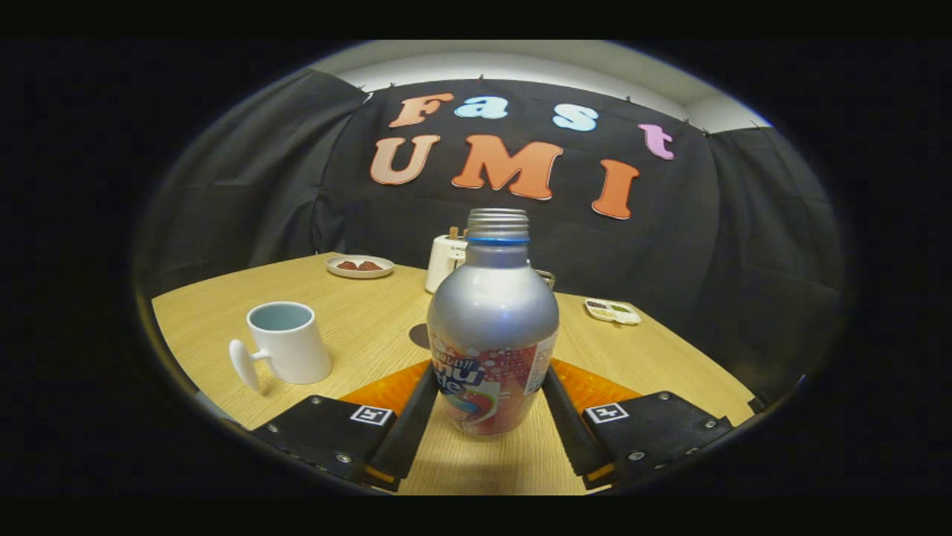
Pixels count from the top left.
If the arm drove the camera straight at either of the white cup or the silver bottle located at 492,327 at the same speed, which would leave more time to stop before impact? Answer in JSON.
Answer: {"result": "the white cup"}
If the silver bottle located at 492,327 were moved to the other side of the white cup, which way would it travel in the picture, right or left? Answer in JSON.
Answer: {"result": "left"}
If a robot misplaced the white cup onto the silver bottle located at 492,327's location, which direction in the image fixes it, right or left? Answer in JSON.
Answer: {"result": "left"}
